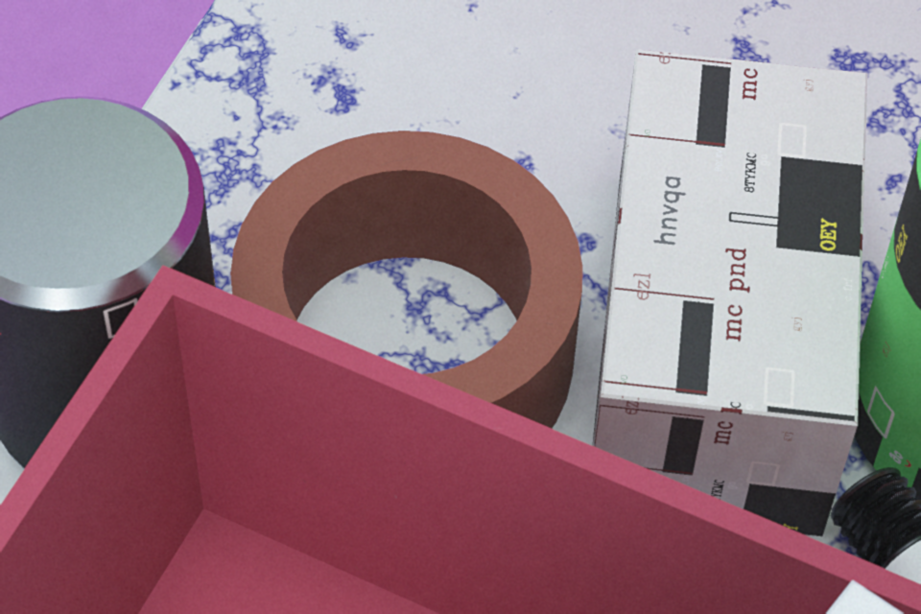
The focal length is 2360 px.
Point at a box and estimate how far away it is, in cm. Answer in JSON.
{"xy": [738, 282], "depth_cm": 69.6}
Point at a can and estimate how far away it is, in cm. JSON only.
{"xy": [83, 245], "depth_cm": 64.7}
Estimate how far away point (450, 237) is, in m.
0.767
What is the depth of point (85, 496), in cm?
62.4
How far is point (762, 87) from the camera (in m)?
0.737
